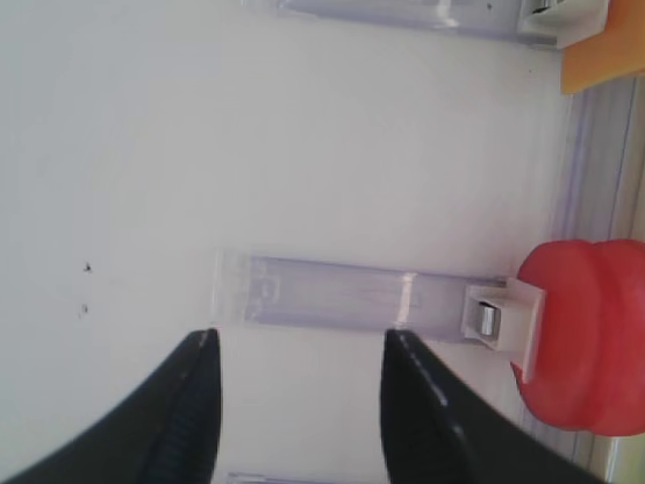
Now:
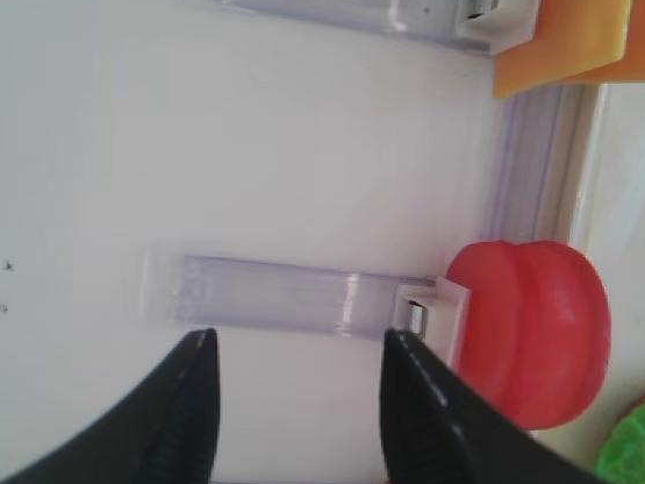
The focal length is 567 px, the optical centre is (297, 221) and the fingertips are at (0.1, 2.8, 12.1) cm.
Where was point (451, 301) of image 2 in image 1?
[525, 302]
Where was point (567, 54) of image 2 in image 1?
[641, 44]
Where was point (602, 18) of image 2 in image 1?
out of view
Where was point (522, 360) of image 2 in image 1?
[604, 363]
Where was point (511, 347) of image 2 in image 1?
[593, 349]
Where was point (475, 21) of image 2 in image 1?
[541, 15]
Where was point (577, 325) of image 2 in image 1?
out of view
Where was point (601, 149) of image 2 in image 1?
out of view
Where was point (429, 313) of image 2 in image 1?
[502, 314]
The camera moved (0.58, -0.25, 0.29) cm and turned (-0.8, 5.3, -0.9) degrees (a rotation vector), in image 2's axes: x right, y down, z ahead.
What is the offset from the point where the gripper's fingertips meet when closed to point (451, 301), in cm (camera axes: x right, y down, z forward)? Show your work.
Match in image 1: (525, 302)
Lens distortion: small, but the parallax is too slight for a reliable depth
Estimated depth ≈ 25.7 cm
Right of the camera = (x − centre x) × depth / focal length = (451 − 297) × 25.7 / 567 = 7.0 cm
Down from the camera = (y − centre y) × depth / focal length = (301 − 221) × 25.7 / 567 = 3.6 cm
Offset = (right, down, depth) − fingertips = (7.0, 3.6, 25.7) − (0.1, 2.8, 12.1) = (6.9, 0.8, 13.6) cm
Between the fingers? no
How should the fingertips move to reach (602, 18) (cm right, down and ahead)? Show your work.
Match in image 1: out of view, so can't triangulate
Estimated depth ≈ 19.9 cm
Right of the camera ≈ 10.6 cm
Down from the camera ≈ -7.0 cm
Offset = (right, down, depth) − fingertips = (10.6, -7.0, 19.9) − (0.1, 2.8, 12.1) = (10.5, -9.8, 7.8) cm
Between the fingers? no
